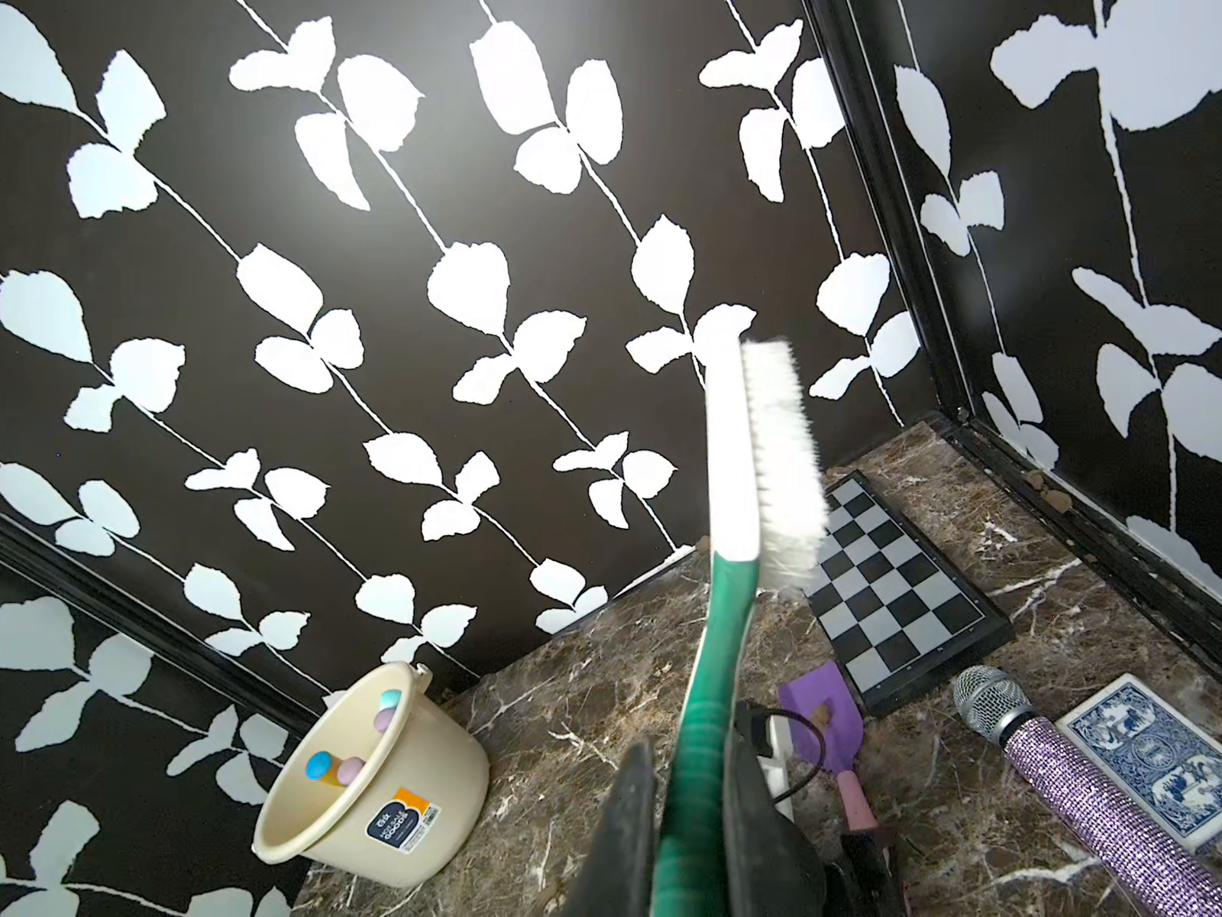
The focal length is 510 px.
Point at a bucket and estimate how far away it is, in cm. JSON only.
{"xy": [387, 829], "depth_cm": 57.0}
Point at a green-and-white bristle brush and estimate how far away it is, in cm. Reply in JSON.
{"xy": [769, 510], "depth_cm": 12.3}
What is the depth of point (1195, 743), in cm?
34.1
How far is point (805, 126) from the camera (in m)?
0.583
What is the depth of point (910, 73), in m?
0.479
